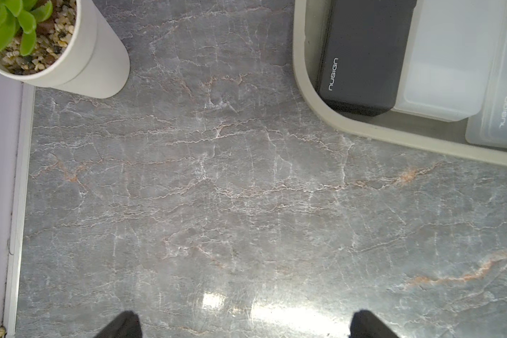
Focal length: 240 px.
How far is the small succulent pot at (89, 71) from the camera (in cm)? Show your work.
Physical size ~ 8.3 cm
Edge pixels: (28, 83), (108, 23)
Size in the image = sqrt((108 - 28)**2 + (83 - 23)**2) = 100 px
Distance from the camera = focal length * physical size / size in the image = 240 * 8.3 / 100 = 19.9 cm
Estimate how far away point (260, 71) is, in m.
0.25
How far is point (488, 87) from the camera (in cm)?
21.9
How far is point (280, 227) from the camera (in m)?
0.26
